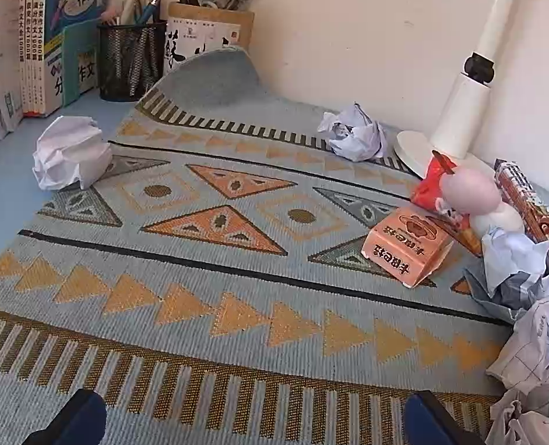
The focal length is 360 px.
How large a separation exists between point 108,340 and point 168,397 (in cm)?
3.9

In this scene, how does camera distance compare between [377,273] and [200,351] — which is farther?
[377,273]

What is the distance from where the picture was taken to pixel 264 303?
174 mm

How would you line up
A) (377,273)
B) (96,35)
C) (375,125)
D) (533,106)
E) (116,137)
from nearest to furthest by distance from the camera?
(377,273), (116,137), (375,125), (96,35), (533,106)

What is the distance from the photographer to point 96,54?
39.3 cm

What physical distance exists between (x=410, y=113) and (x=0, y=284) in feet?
1.554

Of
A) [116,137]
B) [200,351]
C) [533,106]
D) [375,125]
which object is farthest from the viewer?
[533,106]

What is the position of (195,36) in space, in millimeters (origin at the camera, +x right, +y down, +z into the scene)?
(-77, -197, 332)

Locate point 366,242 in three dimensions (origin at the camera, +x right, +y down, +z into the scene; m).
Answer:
(0.057, 0.011, 0.216)

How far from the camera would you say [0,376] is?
4.27 inches

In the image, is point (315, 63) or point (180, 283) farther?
point (315, 63)

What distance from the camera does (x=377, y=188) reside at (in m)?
0.303

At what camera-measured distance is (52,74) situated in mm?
310

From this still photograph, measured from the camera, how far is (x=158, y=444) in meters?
0.107

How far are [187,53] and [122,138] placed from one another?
0.406 ft

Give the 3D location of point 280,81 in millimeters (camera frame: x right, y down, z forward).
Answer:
(10, -184, 440)

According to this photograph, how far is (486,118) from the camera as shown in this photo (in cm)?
42.9

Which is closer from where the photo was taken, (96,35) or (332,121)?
(332,121)

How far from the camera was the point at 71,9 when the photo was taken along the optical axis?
0.300m

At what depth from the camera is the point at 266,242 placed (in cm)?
21.3

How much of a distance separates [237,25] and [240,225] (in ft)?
0.800

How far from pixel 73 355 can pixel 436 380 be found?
173mm

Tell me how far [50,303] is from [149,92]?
24.3 cm
